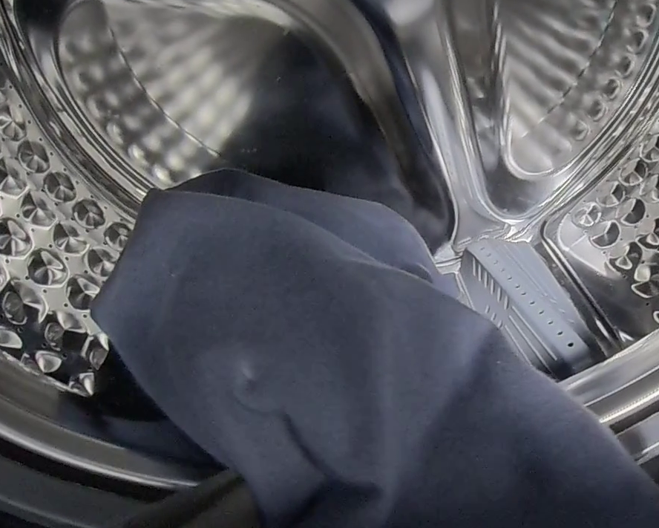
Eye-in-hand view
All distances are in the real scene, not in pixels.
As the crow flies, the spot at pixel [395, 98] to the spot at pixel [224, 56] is 0.115 m.
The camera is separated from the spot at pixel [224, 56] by 0.243 m.
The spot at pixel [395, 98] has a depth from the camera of 0.247 m.
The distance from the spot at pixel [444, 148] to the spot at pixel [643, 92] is 0.184 m.
